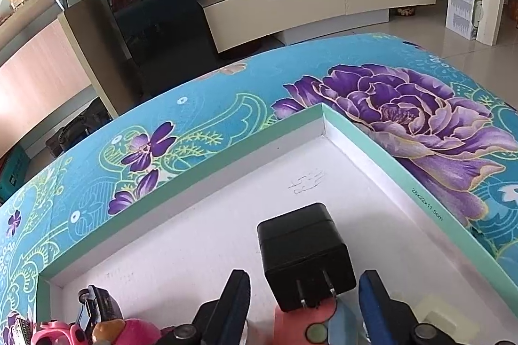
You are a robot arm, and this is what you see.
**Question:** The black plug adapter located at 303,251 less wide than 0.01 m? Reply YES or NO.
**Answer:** NO

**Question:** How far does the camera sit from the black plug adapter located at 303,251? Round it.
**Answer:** Around 12 cm

